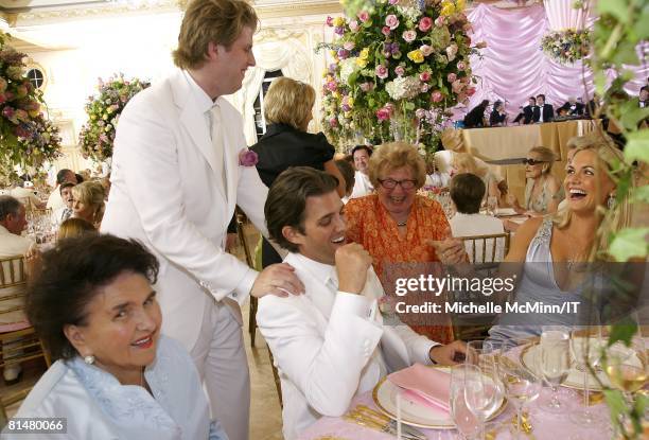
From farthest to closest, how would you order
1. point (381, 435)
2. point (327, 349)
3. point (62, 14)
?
point (62, 14) → point (327, 349) → point (381, 435)

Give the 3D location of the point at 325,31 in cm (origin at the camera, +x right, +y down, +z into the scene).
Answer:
(1, -430, 1222)

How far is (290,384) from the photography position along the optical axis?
167cm

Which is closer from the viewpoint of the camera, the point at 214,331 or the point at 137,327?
the point at 137,327

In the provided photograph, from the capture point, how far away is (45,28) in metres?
12.0

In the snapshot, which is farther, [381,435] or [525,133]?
[525,133]

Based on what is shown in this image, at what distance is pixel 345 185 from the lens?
13.8 ft

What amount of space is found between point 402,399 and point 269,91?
2293 mm

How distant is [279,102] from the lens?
308 centimetres

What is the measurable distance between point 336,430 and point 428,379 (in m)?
0.27

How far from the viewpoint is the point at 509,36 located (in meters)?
12.2

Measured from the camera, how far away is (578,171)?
2.14 m

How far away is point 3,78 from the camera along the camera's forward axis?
10.3 ft

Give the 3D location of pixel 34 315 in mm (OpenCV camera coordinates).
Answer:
(-662, 218, 1226)

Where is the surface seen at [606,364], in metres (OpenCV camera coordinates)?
(0.27, 0.14, 0.52)

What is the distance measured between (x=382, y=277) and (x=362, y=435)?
1.49 meters

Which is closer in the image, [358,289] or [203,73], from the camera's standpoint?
[358,289]

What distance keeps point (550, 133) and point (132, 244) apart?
7547 mm

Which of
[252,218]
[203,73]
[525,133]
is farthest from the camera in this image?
[525,133]

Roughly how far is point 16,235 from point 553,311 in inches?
131

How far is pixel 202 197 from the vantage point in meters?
1.94

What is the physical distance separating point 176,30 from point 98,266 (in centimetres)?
1245

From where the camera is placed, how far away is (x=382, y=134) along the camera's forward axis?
3105 millimetres
